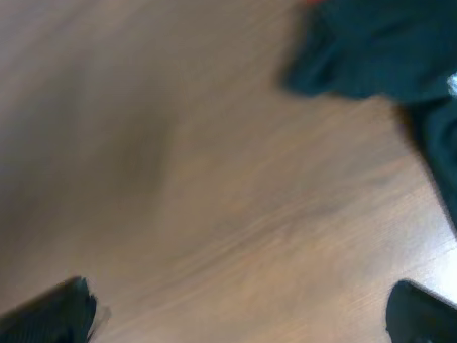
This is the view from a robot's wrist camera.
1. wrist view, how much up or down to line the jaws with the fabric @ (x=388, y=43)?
6.0 cm up.
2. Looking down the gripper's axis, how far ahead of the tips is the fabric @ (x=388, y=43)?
Approx. 19.3 cm.
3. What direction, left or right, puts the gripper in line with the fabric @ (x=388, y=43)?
Right.
